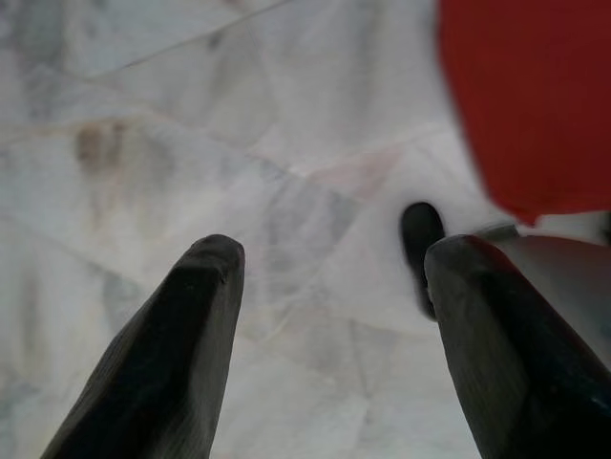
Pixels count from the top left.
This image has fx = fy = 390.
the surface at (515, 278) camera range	7.2 cm
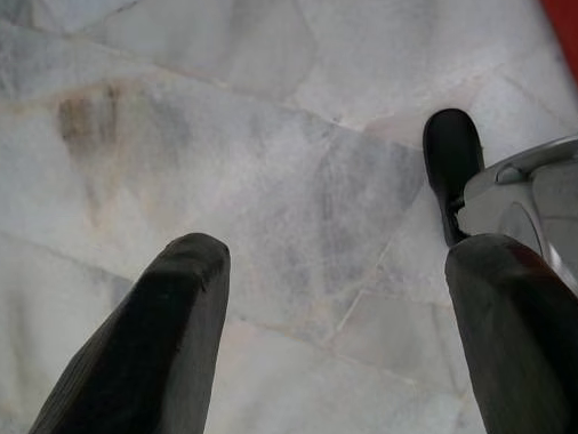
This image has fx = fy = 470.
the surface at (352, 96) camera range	59.4 cm
